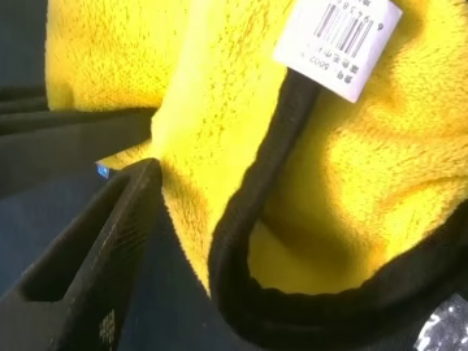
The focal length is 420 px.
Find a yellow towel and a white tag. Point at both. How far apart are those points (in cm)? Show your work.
Yellow towel: at (167, 24), depth ≈ 12.9 cm
White tag: at (342, 21), depth ≈ 9.4 cm
Difference in the image plane ≈ 5.1 cm
Depth difference = 12.9 - 9.4 = 3.5 cm
Distance = √(difference in the image plane² + depth difference²) = √(5.1² + 3.5²) = 6.2 cm
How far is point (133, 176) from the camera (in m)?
0.11
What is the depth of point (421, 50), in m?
0.10
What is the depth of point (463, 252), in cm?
12.6
